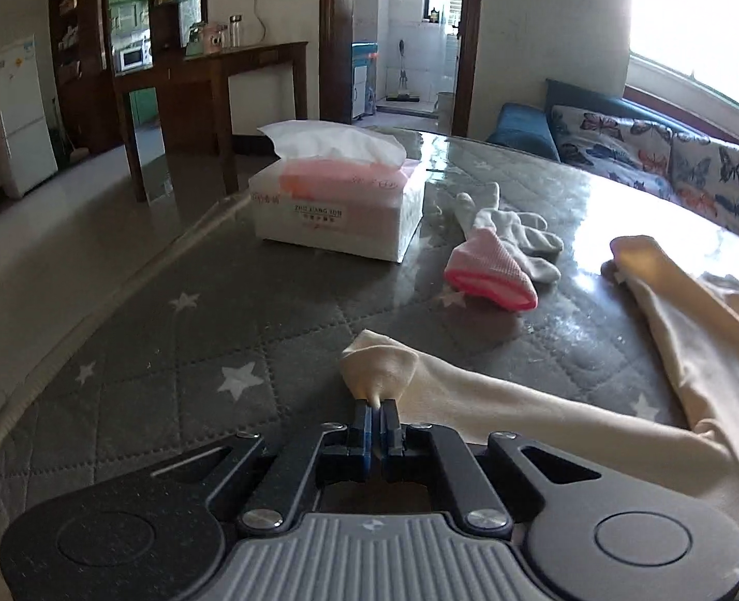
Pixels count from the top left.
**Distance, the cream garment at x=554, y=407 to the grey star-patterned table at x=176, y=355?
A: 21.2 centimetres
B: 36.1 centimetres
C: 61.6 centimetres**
A

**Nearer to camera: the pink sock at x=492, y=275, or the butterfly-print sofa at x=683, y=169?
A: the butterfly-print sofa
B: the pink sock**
B

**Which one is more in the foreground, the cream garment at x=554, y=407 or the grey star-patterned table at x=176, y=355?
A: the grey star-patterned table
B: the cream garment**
B

